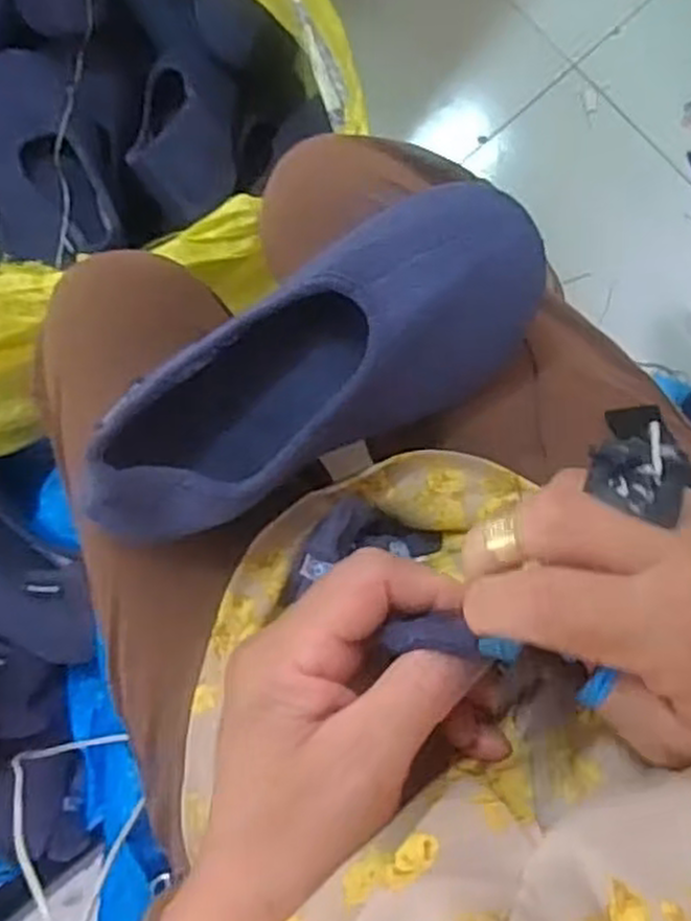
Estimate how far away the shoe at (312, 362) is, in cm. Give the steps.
Opposite edges: (102, 530), (537, 227)
True span across the view ≈ 25.3 cm
Apparent span = √((537 - 102)² + (530 - 227)²) = 530 px
Focal length ≈ 810 px
Depth = focal length × true span / apparent span = 810 × 25.3 / 530 = 38.7 cm
